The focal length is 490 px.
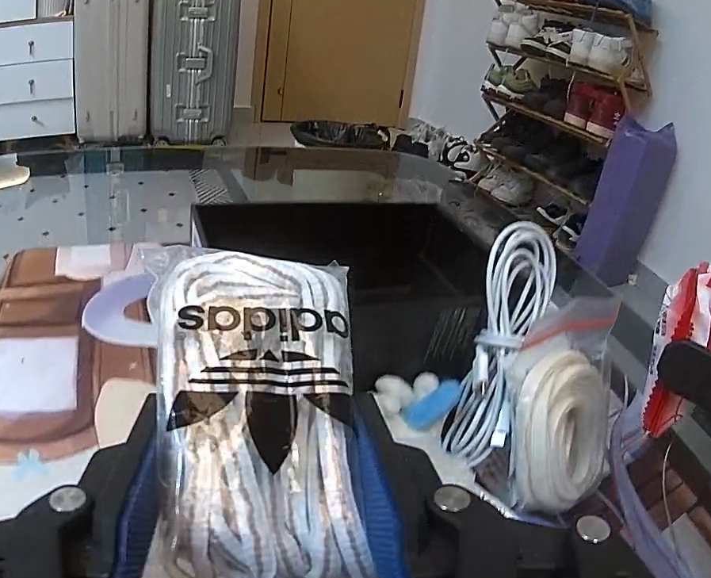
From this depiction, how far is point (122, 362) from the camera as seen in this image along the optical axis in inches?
9.91

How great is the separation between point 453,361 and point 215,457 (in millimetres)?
184

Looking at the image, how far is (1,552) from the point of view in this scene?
2.21 inches

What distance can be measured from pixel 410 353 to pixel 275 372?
13.8 cm

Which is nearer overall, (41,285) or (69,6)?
(41,285)

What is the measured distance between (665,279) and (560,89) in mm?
772

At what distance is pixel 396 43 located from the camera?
2513 millimetres

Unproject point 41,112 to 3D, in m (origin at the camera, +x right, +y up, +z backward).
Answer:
(-1.209, 0.707, -1.537)

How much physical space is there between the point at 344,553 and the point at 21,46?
201.9 centimetres

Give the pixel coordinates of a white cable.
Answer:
[518, 261]

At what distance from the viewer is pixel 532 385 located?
0.665 ft

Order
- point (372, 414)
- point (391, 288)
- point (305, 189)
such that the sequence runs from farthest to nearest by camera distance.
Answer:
1. point (305, 189)
2. point (391, 288)
3. point (372, 414)

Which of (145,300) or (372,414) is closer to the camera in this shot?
(372,414)

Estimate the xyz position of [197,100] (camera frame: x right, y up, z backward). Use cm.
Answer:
(-60.7, 75.8, -176.5)

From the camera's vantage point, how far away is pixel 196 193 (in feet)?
1.640

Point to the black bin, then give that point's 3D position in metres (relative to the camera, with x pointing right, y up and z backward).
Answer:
(312, 245), at (-0.028, 0.029, -0.322)

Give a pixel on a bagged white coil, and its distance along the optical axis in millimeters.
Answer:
(562,427), 207 millimeters

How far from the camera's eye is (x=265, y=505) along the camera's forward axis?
9.3 cm

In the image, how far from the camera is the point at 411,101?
2.740 m

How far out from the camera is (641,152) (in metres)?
1.263
